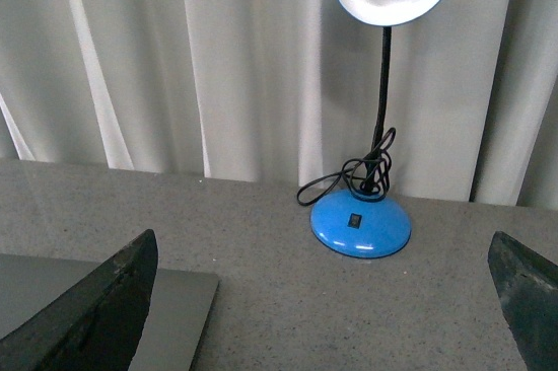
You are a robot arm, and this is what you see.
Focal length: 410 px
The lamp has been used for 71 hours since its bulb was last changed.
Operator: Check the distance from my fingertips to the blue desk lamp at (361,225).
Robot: Approximately 44.2 centimetres
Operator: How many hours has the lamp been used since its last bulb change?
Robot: It has been used for 71 hours since the bulb was last changed.
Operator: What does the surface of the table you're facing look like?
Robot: It is grey-brown with a fine speckled texture.
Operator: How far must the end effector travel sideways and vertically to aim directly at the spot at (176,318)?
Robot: Left 11.9 centimetres, then down 29.1 centimetres
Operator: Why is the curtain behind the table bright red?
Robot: The curtain isn't red; it is a pale grey or off-white.
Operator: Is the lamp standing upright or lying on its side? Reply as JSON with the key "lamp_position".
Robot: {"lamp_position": "upright"}
